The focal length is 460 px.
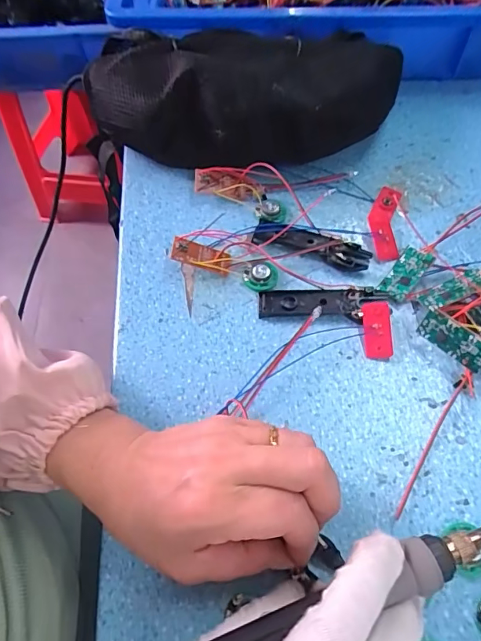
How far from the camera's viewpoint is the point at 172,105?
36.7 centimetres

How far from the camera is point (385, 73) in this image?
408 mm

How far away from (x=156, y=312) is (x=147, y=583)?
173 mm

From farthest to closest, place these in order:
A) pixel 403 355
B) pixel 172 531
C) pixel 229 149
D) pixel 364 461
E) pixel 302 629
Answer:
pixel 229 149 → pixel 403 355 → pixel 364 461 → pixel 172 531 → pixel 302 629

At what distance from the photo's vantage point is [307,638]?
0.568 ft

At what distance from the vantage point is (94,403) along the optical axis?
259mm

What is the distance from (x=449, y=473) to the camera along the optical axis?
0.273 metres

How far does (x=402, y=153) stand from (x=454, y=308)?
0.181 metres

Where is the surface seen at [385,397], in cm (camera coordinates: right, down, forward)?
(9.4, 5.0, 30.0)

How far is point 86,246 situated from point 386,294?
984 millimetres

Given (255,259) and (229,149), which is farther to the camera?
(229,149)

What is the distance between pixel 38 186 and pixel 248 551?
1.266m

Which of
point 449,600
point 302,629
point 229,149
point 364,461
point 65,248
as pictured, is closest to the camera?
point 302,629

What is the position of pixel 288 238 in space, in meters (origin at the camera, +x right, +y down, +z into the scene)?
(0.038, -0.064, 0.363)

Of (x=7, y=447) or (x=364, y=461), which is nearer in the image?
(x=7, y=447)

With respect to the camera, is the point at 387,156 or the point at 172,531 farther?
the point at 387,156

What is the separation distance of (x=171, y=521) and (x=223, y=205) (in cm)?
26.3

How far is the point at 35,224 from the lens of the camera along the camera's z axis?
1.369 meters

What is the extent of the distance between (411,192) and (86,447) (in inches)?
12.79

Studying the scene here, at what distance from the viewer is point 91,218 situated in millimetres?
1319

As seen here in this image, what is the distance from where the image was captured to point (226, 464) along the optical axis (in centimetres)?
21.3

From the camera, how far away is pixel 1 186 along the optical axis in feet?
4.410

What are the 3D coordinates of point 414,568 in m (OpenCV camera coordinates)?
(0.075, 0.107, 0.199)
